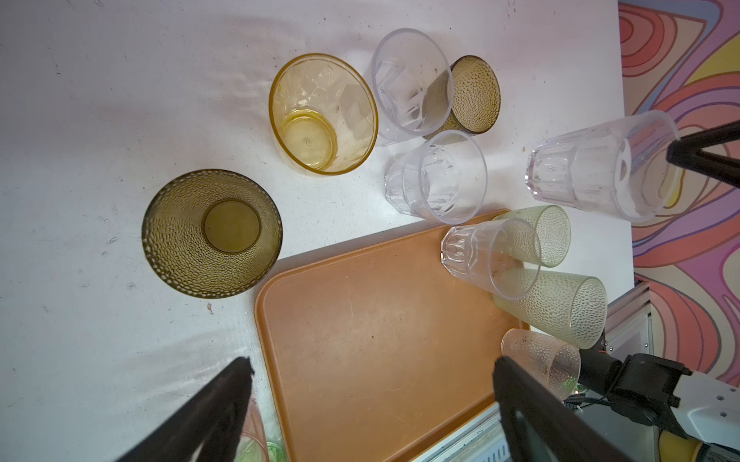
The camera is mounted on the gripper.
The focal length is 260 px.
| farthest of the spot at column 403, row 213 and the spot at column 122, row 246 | spot at column 403, row 213 |
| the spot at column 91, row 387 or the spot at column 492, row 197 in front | spot at column 91, row 387 |
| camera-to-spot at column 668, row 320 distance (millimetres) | 585 |
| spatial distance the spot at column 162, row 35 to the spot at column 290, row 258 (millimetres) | 214 |
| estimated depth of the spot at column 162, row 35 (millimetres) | 223 |
